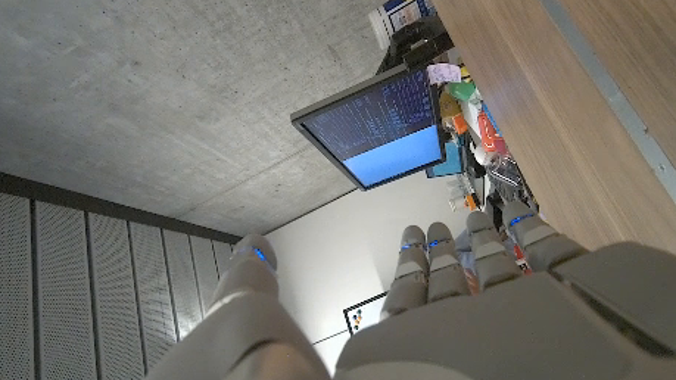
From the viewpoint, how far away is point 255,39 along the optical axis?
3.908 ft

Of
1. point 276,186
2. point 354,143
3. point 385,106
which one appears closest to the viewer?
point 385,106

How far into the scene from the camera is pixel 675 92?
0.582ft

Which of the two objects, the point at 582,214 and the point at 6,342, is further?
the point at 6,342

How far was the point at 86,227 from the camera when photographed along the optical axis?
154.5 centimetres

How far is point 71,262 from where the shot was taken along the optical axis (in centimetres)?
142.2

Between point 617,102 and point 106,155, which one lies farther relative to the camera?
point 106,155

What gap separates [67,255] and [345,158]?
4.047 ft

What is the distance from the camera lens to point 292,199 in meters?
2.314

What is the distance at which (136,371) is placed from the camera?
1.444 m

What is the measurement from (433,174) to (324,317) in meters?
1.197

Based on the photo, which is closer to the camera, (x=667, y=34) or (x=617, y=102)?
(x=667, y=34)

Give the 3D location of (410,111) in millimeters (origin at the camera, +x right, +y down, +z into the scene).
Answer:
(209, -203, 934)

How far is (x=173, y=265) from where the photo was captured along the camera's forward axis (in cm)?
187.3

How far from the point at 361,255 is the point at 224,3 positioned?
1.666 meters

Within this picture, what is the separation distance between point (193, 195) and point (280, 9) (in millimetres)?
1135

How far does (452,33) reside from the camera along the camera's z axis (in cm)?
55.5

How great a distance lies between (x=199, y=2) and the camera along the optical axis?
1.038 meters

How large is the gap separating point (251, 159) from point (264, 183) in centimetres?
26.2

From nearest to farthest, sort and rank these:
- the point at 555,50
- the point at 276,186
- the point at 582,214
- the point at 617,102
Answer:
the point at 617,102, the point at 555,50, the point at 582,214, the point at 276,186

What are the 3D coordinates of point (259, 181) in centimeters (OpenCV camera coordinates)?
(-45.3, -3.6, 198.5)

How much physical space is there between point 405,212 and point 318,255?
0.711 meters

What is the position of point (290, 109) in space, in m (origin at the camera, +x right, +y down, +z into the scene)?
(-0.208, -0.331, 1.547)
